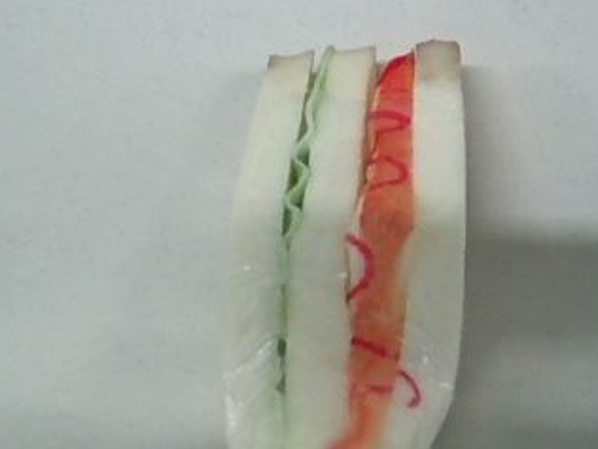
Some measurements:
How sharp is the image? The image is somewhat soft and low in resolution.
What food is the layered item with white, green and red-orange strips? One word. Sandwich
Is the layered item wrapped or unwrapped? Wrapped in clear plastic
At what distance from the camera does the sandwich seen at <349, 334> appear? Seen from the camera, the sandwich seen at <349, 334> lies at a depth of 13.3 centimetres.
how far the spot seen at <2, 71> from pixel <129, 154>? Going straight from the spot seen at <2, 71> to pixel <129, 154> covers 4.3 centimetres.
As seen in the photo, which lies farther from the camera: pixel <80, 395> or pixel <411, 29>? Between pixel <411, 29> and pixel <80, 395>, the one that lies farther from the camera is pixel <80, 395>.
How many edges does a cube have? 12 edges
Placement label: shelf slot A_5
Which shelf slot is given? Slot A_5
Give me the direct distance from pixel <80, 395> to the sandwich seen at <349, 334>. The distance from pixel <80, 395> to the sandwich seen at <349, 334> is 13.0 centimetres.
